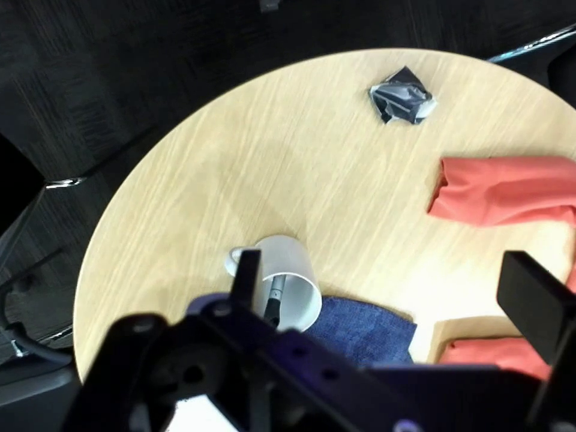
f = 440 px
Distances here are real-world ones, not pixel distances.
- the spot at [564, 83] ↔ the spot at [257, 145] distance: 66.1 cm
- the spot at [102, 47] distance to camera: 118.0 cm
- Euclidean the spot at [102, 47]–the spot at [108, 29]: 4.9 cm
